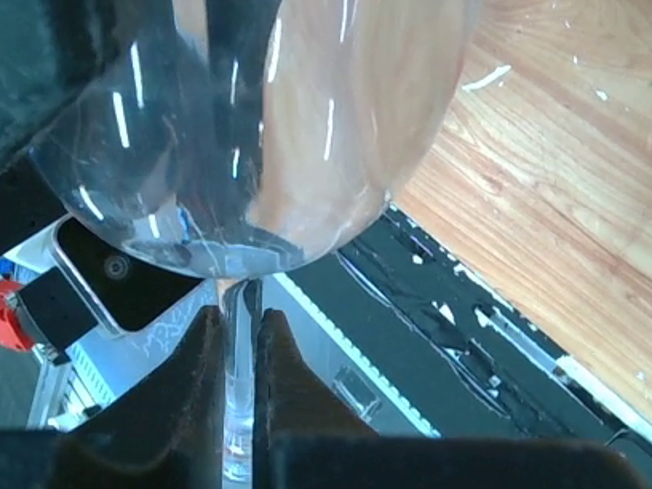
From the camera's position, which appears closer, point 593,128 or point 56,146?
point 56,146

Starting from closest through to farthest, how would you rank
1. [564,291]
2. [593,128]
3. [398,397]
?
[593,128]
[564,291]
[398,397]

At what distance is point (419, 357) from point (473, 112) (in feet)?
0.594

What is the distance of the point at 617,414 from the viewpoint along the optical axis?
1.278 feet

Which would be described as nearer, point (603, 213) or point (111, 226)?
point (111, 226)

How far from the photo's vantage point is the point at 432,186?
44.5 cm

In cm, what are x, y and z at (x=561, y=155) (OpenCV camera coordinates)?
(14.1, -5.3, 38.6)

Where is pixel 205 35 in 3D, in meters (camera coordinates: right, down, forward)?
(-0.016, -0.028, 0.082)

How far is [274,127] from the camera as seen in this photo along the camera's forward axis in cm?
9.1

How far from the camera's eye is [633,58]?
35.3 cm

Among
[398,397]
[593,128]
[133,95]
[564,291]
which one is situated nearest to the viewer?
[133,95]

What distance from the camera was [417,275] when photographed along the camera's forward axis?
0.464 metres

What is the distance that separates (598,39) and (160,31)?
13.50 inches

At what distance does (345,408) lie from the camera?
87 mm

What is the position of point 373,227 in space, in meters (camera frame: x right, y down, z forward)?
(0.035, -0.013, 0.484)

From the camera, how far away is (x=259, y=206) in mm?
98

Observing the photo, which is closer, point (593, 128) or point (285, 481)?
point (285, 481)

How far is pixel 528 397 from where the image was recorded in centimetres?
42.4

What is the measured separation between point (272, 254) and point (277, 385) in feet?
0.076

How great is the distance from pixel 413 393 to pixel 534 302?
12.4 cm

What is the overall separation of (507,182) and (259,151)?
34.3cm

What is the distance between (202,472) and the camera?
72 mm

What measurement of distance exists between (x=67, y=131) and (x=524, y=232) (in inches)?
14.04
